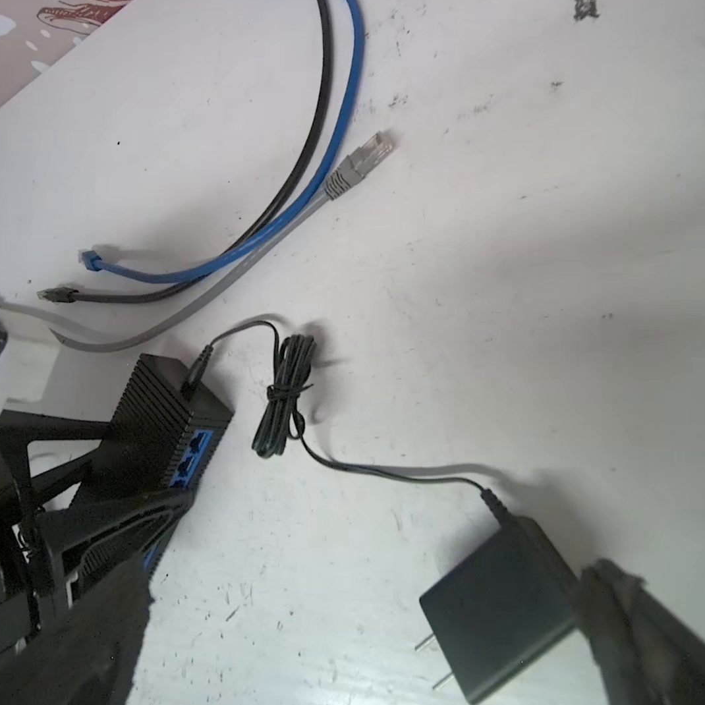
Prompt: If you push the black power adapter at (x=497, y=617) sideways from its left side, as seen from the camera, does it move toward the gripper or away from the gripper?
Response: away from the gripper

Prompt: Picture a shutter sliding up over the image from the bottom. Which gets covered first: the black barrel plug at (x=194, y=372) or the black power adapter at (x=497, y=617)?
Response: the black power adapter

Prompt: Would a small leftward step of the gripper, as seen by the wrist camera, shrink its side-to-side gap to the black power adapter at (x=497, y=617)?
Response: no

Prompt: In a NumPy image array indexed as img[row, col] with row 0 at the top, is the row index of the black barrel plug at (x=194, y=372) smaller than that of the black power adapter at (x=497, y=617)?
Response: yes

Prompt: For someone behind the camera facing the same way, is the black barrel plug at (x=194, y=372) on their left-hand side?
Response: yes

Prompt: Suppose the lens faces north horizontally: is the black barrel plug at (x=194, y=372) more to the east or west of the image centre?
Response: west

